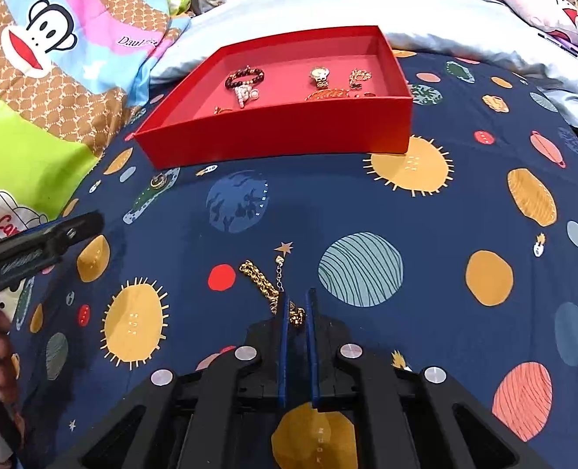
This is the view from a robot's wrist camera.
1. At which pixel can you see a navy planet-print bedsheet, and how far away, in cm?
(449, 219), 15 cm
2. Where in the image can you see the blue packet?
Not in this picture
3. Checking: how far is the spot at (311, 269) from the spot at (423, 172)? A rough figure will do.
11 cm
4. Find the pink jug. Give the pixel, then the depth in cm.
Not in frame
